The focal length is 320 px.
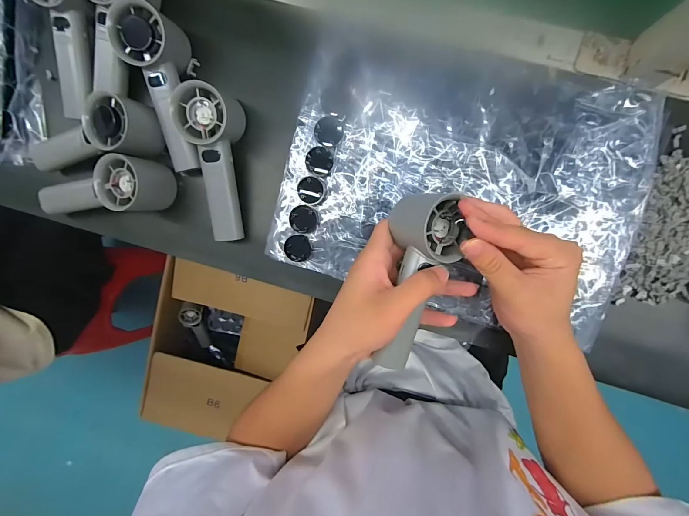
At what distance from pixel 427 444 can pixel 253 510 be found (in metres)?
0.17

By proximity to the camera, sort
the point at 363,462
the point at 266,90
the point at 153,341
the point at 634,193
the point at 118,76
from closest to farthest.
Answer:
the point at 363,462 → the point at 634,193 → the point at 118,76 → the point at 266,90 → the point at 153,341

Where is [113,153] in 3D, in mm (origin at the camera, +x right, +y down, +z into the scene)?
(-237, -107, 328)

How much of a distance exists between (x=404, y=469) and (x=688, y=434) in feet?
6.43

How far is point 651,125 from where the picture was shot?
0.984ft

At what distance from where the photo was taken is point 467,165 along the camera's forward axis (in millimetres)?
333

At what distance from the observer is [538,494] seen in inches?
10.85

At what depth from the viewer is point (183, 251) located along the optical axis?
0.40m

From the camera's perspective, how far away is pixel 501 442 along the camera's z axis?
31.7 cm

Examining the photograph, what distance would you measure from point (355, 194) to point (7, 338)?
691 mm

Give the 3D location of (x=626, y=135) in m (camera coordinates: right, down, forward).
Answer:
(0.267, -0.116, 0.303)

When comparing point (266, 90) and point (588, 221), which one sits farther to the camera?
point (266, 90)

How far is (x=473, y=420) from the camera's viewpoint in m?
0.37

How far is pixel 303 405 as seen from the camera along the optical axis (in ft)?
1.06

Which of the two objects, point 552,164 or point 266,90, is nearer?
point 552,164

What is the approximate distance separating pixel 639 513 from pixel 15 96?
76.2 cm

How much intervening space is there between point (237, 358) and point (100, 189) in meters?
0.66

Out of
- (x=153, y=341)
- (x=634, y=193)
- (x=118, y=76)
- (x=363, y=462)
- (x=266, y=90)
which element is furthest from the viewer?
(x=153, y=341)

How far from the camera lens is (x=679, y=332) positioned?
350 mm

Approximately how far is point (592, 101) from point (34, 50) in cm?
61.6

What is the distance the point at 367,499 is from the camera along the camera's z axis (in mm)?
238

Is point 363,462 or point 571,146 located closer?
point 363,462

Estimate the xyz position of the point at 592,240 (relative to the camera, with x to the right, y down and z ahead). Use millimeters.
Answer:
(249, -17, 321)
